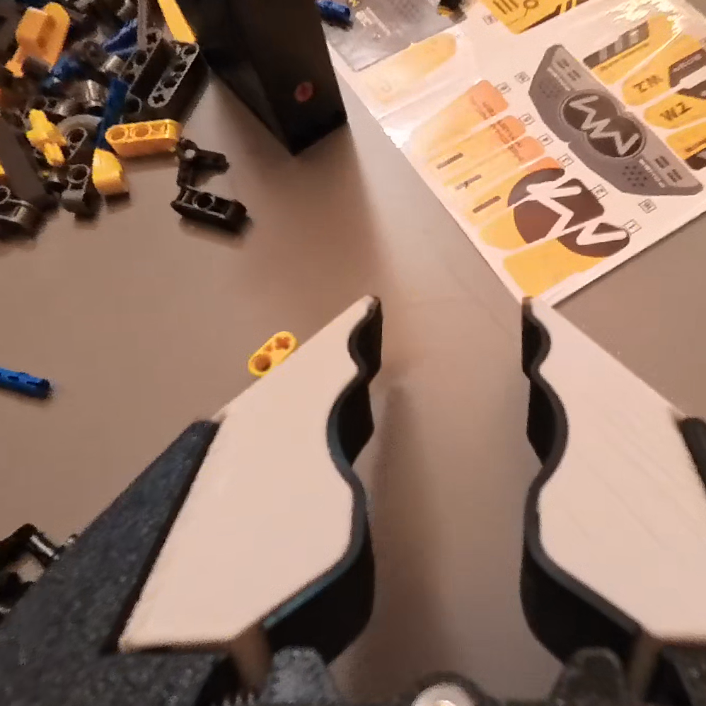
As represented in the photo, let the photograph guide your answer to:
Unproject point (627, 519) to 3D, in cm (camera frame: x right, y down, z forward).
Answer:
(3.7, 2.2, 7.1)

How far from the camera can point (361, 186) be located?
0.642 ft

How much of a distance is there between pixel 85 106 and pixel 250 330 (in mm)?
106

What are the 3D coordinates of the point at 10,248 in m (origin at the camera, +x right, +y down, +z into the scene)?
(-0.107, -0.034, 0.211)

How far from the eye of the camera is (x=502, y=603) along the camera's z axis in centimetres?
13.8

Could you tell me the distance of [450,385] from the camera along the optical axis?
6.41 inches

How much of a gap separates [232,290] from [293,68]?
0.07 metres

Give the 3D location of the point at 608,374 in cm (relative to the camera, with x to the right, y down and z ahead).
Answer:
(4.8, 0.4, 9.8)

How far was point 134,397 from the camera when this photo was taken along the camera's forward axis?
0.18 metres

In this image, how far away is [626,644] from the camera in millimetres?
60

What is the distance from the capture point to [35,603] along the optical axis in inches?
2.90

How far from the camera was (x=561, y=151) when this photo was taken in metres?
0.19

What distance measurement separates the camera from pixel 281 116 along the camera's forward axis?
0.19 m

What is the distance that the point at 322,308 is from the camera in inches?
7.13
